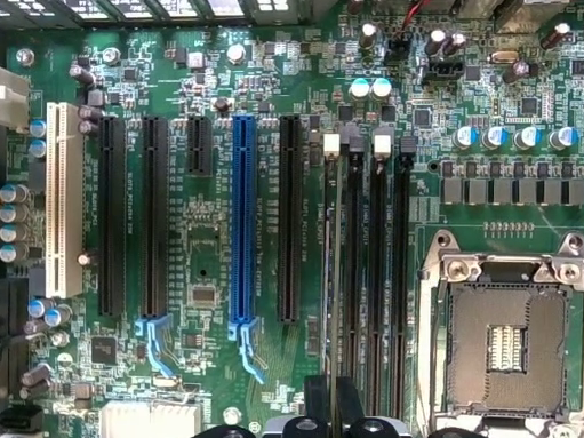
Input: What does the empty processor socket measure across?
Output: roughly 49 millimeters
